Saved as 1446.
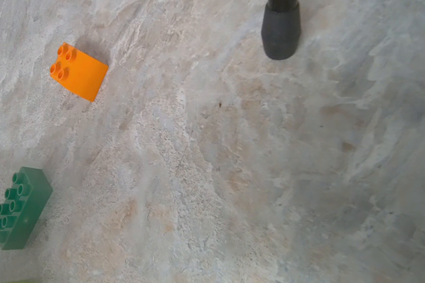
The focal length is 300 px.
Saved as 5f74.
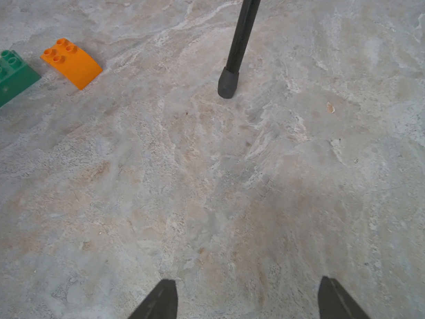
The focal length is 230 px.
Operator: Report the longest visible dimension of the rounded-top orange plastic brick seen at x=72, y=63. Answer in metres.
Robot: 0.055 m
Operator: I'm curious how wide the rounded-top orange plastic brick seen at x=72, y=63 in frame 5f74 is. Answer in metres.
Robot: 0.031 m
